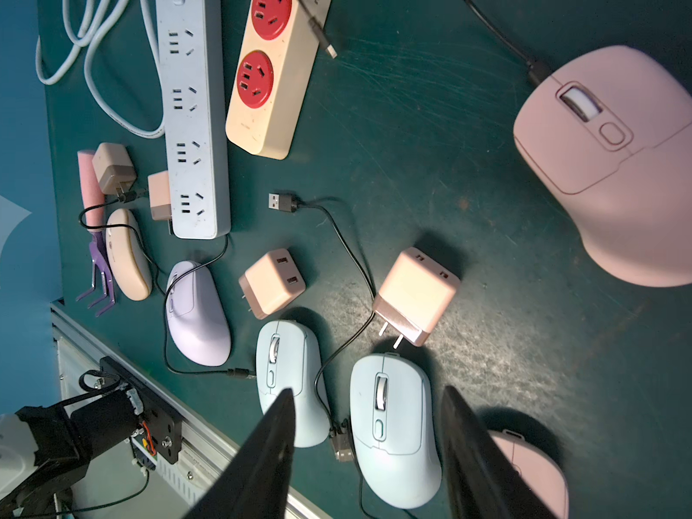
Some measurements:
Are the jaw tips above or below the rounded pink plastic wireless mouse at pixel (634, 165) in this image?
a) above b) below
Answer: b)
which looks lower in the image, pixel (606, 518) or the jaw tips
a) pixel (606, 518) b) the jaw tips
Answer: a)
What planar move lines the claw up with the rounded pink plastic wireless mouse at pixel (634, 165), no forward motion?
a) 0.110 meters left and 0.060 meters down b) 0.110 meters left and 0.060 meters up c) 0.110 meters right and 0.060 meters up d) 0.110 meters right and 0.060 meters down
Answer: c)
